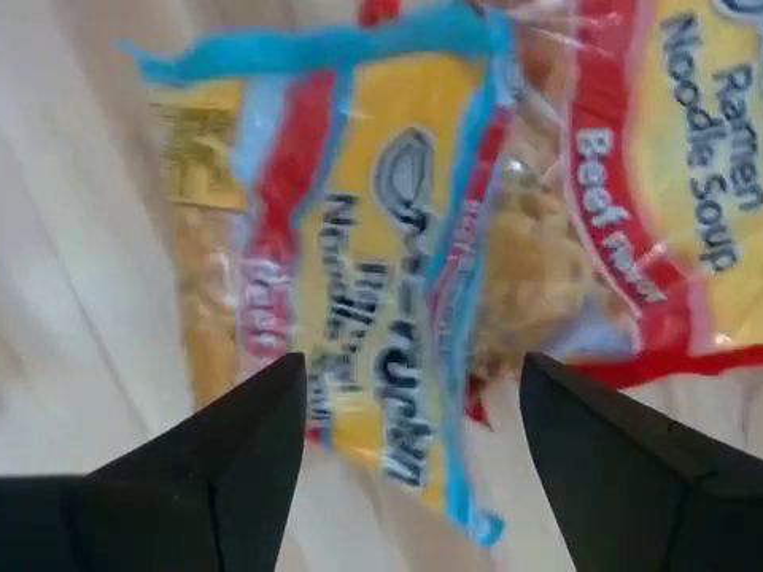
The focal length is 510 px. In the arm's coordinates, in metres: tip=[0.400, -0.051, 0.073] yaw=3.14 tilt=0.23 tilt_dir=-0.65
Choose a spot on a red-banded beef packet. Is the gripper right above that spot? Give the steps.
Red-banded beef packet: pixel (714, 207)
Where the gripper would land: (427, 342)
Gap right in the picture ≈ 0.072 m
Gap up in the picture ≈ 0.033 m
Picture right, in the arm's axes = (cos(yaw), sin(yaw)) = (cos(3.14), sin(3.14)) = (-1.000, 0.002)
Picture up, in the arm's axes = (-sin(yaw), cos(yaw)) = (-0.002, -1.000)
Move = gap right × picture right + gap up × picture up = 0.072 × (-1.000, 0.002) + 0.033 × (-0.002, -1.000) = (-0.072, -0.033) m
New position = tip + move = (0.400, -0.051) + (-0.072, -0.033) = (0.328, -0.084) m
Length of the move = √((-0.072)² + (-0.033)²) = 0.079 m
Lined up (within 0.02 m)? 0.079 ≥ 0.02, so no
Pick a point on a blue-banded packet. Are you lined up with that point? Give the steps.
Blue-banded packet: pixel (379, 272)
Where the gripper would land: (427, 342)
Gap right in the picture ≈ -0.013 m
Gap up in the picture ≈ 0.017 m
Picture right, in the arm's axes = (cos(yaw), sin(yaw)) = (cos(3.14), sin(3.14)) = (-1.000, 0.002)
Picture up, in the arm's axes = (-sin(yaw), cos(yaw)) = (-0.002, -1.000)
Move = gap right × picture right + gap up × picture up = -0.013 × (-1.000, 0.002) + 0.017 × (-0.002, -1.000) = (0.013, -0.017) m
New position = tip + move = (0.400, -0.051) + (0.013, -0.017) = (0.413, -0.068) m
Length of the move = √(0.013² + (-0.017)²) = 0.021 m
Lined up (within 0.02 m)? 0.021 ≥ 0.02, so no
